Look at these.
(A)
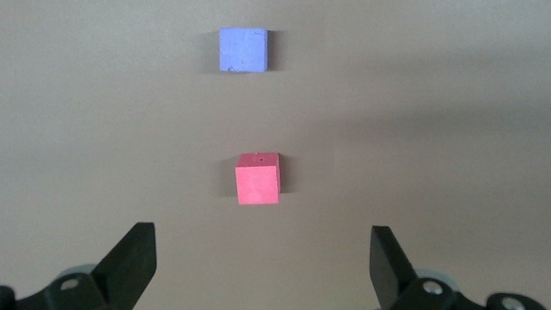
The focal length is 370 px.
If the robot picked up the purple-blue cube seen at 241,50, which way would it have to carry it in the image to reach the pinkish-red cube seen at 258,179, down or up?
Down
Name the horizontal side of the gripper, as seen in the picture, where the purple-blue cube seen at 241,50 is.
Left
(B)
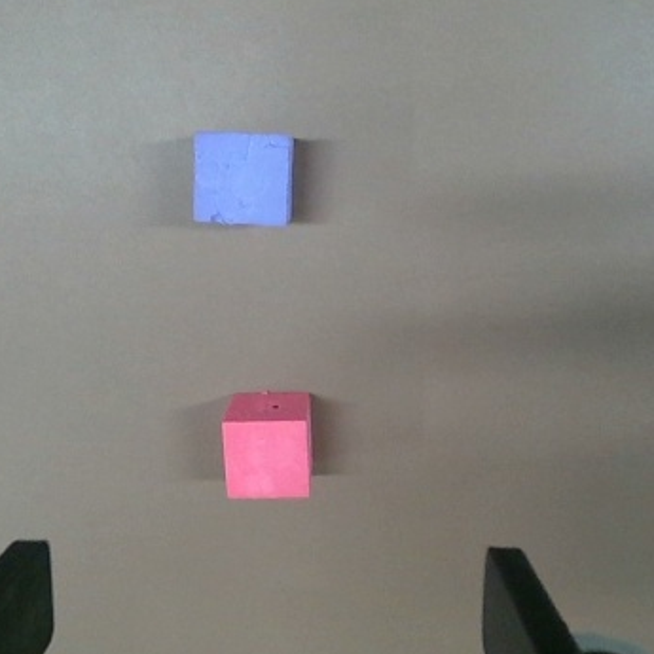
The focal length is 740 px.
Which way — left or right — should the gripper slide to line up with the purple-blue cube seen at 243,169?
Left
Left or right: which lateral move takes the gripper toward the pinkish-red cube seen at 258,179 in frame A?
Left
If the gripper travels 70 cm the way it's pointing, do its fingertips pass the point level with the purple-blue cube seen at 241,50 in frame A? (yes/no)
Yes
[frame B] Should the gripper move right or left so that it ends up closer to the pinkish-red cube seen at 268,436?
Left
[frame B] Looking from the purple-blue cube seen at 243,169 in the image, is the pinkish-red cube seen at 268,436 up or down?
Down
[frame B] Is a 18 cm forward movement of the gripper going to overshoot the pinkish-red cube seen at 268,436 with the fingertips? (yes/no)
No
